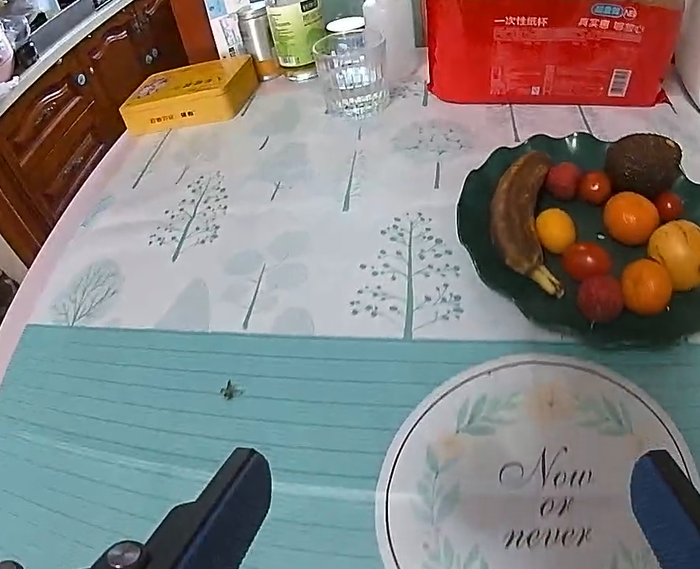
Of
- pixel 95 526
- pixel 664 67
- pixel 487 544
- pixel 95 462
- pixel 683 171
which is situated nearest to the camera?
pixel 487 544

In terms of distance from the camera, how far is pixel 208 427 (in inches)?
12.83

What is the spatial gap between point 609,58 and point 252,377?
479 millimetres

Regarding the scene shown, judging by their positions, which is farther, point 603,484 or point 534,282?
point 534,282

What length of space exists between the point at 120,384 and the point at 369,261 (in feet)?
0.758

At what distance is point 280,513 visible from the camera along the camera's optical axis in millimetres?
278

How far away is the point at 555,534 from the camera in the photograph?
0.771ft

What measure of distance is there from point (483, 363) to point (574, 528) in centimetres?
12.7

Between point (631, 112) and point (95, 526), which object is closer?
point (95, 526)

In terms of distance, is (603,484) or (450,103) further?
(450,103)

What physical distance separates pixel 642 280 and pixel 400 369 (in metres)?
0.181

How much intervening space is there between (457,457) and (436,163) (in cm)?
29.1

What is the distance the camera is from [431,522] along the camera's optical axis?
25.7 cm

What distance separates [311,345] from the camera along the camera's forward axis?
353mm

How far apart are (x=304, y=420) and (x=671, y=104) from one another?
0.564 m

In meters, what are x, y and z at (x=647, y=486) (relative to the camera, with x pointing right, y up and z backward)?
(0.068, -0.047, -0.090)

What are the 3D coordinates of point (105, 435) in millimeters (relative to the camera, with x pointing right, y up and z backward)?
(-199, -111, -338)

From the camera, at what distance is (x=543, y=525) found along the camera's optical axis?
9.45 inches

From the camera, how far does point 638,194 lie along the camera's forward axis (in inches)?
14.09

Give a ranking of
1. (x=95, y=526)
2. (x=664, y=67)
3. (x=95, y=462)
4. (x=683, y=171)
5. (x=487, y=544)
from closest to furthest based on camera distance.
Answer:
(x=487, y=544) < (x=95, y=526) < (x=95, y=462) < (x=683, y=171) < (x=664, y=67)

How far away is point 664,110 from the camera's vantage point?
0.482 metres

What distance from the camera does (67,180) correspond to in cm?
135.5

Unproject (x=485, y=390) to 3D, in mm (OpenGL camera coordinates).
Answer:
(88, -69, -304)
